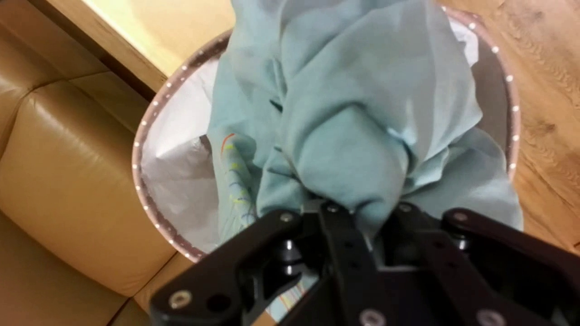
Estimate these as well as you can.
(1) Compute the norm of the vector from point (502, 76) to the clothes at pixel (353, 113). Report lengths in millimeters.
Solution: 199
(2) Which is further off, the clothes at pixel (353, 113) or point (502, 76)?
Solution: point (502, 76)
(3) What depth would a depth sensor at the camera report for point (485, 292), in millimeters?
Solution: 76
(4) How far apart, point to point, are point (403, 283) and point (485, 292), in millimeters?
Solution: 21
